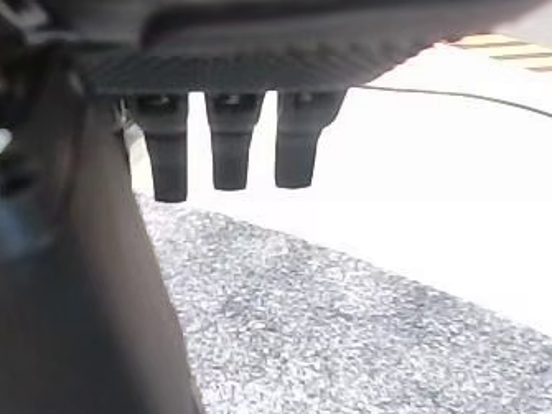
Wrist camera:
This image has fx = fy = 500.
distance camera to point (381, 274) (inches): 21.8
point (226, 274) z distance from camera (inches): 21.8
estimated depth of point (180, 170) (inches): 5.5
front-most of point (257, 322), point (402, 159): point (257, 322)
